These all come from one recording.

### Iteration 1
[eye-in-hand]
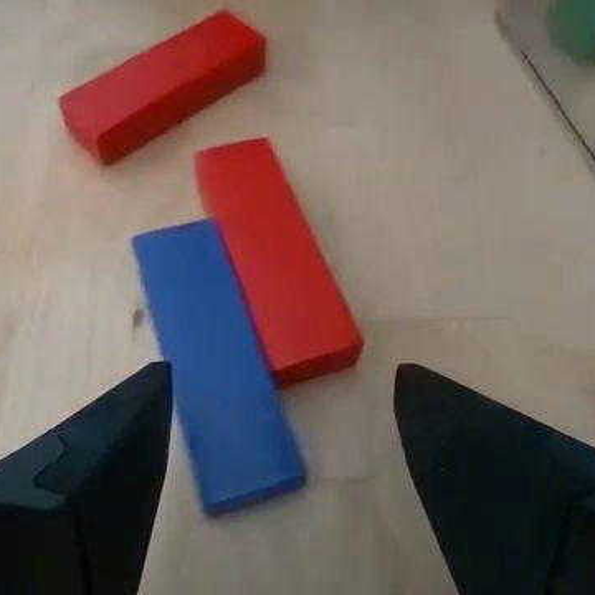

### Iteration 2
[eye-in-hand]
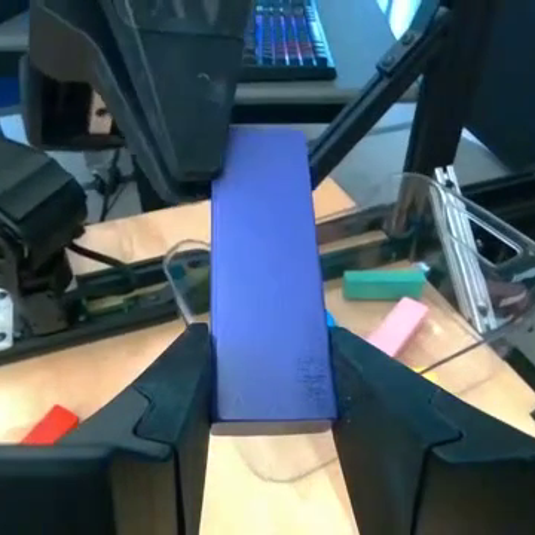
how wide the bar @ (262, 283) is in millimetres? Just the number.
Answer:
23
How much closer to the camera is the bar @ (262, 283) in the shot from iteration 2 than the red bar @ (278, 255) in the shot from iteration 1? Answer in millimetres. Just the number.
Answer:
44
